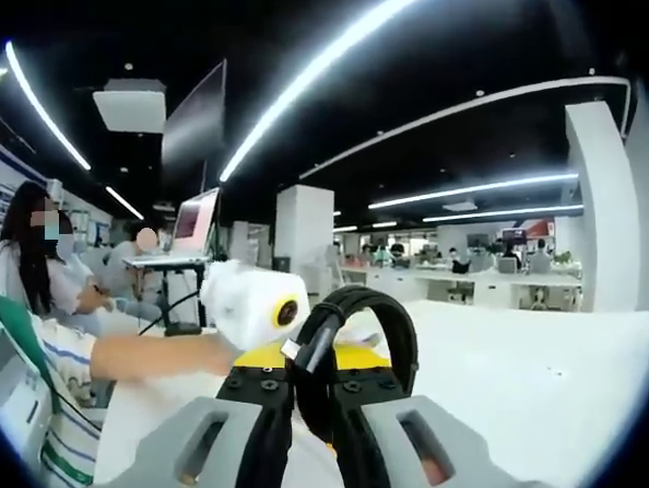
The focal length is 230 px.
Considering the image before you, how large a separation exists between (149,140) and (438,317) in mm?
4296

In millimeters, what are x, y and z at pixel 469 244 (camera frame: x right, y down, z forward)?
(3372, 10, 4632)

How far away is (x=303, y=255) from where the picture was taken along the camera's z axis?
15.691 feet

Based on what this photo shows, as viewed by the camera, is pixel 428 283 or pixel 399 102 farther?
pixel 428 283

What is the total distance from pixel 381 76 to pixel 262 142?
235.4 centimetres

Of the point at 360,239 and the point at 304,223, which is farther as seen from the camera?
the point at 360,239

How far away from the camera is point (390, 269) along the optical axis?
370.5 cm

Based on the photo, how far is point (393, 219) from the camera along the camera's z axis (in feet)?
18.54

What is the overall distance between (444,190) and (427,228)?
42.84 inches

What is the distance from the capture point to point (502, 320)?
0.60 meters

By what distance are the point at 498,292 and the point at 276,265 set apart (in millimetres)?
4216

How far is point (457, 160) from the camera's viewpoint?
3429 millimetres

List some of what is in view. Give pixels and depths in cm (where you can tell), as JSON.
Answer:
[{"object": "black cord", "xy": [398, 324]}, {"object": "laptop", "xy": [191, 225], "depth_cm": 77.8}, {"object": "white desk", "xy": [533, 387]}]

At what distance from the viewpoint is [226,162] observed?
154.78 inches

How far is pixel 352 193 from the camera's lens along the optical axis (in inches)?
217.59

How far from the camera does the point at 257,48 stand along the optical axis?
158.3 centimetres

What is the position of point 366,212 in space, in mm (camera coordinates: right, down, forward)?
(1075, -793, 5814)

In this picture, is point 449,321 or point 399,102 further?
point 399,102
